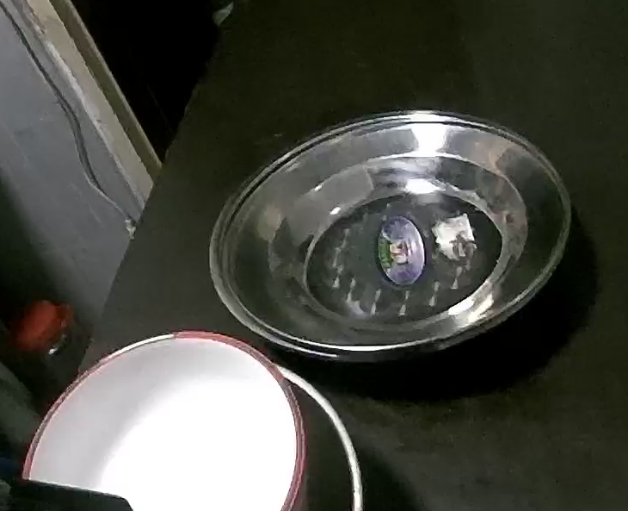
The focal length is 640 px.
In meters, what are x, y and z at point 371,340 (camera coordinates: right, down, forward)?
(0.022, 0.032, 0.242)

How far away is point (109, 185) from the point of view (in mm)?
1168

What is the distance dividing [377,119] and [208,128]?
6.29 inches

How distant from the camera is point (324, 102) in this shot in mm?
443

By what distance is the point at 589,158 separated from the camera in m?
0.332

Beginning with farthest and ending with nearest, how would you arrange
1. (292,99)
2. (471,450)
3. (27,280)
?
(27,280)
(292,99)
(471,450)

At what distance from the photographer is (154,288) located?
1.132ft

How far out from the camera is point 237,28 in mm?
597

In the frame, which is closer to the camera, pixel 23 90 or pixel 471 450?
pixel 471 450

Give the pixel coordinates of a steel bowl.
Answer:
[337,445]

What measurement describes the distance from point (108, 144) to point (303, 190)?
2.845ft

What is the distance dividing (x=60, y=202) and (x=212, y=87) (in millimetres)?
797

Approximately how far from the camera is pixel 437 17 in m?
0.503

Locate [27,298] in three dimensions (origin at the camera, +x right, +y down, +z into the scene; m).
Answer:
(-0.651, 0.084, 1.356)

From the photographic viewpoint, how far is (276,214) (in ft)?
1.065

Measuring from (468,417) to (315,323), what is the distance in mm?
74

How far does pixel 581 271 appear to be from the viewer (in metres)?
0.277

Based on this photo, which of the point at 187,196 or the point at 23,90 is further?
the point at 23,90
